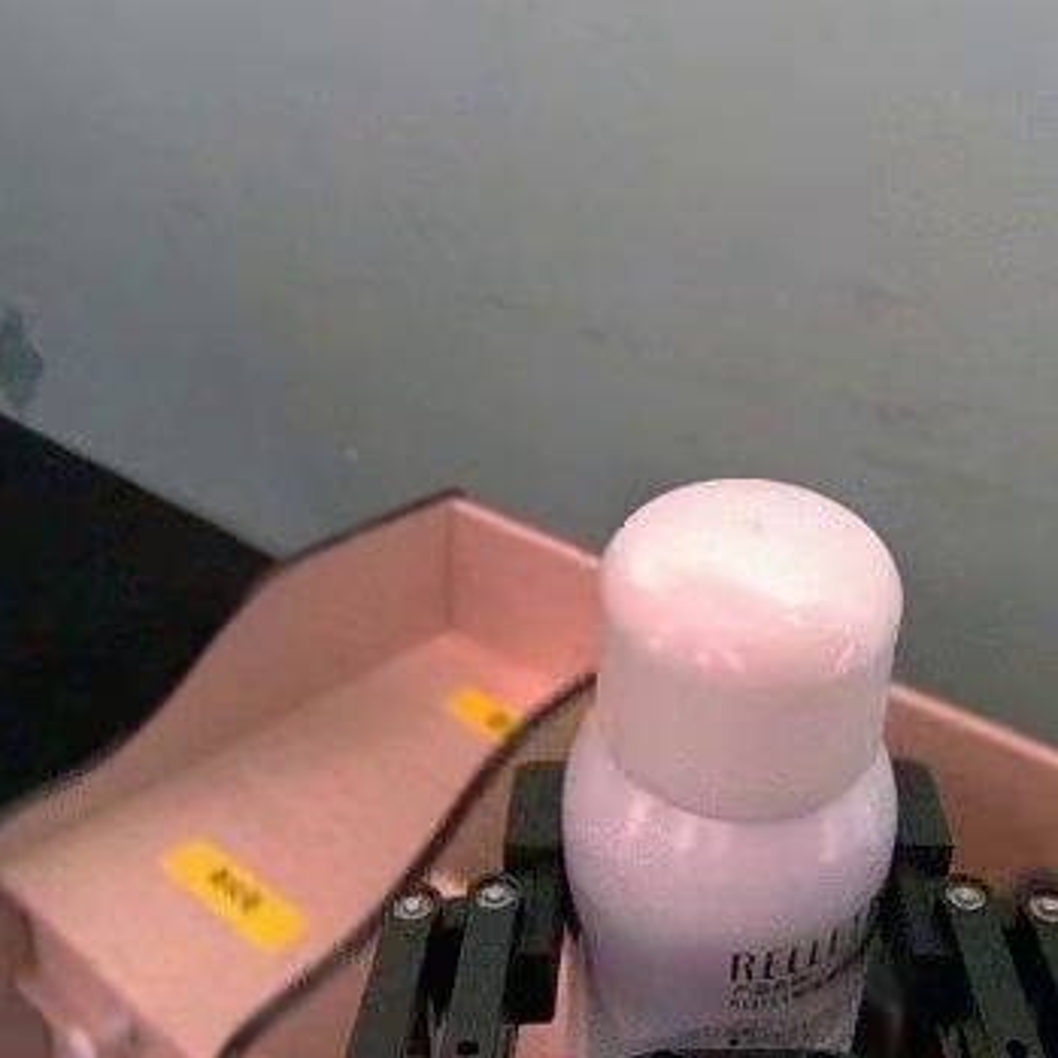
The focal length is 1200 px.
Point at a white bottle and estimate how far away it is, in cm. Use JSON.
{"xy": [729, 786], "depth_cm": 12.3}
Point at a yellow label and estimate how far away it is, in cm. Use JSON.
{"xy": [198, 868], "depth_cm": 32.8}
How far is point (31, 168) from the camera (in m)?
0.719
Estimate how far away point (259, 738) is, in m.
0.382
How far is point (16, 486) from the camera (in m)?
0.724
